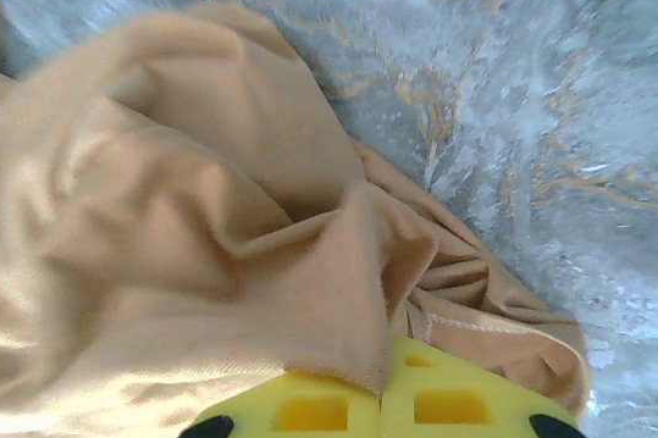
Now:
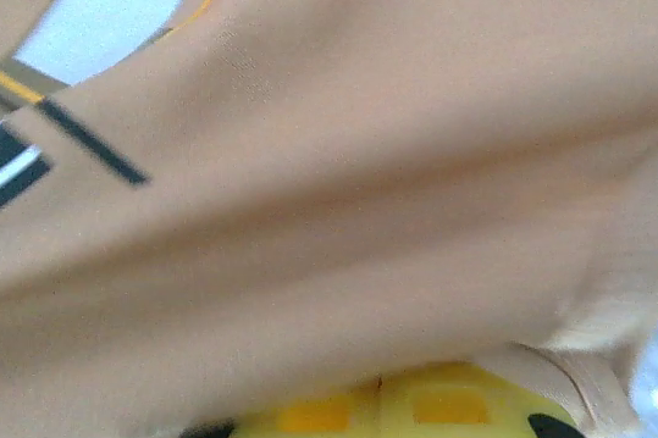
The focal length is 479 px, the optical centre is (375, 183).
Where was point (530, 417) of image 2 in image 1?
on the gripper
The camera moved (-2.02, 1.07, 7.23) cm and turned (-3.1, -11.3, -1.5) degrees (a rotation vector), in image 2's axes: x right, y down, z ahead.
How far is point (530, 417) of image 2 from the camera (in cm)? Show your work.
In image 1: it moves with the camera, so can't triangulate
Estimated depth: about 6.5 cm
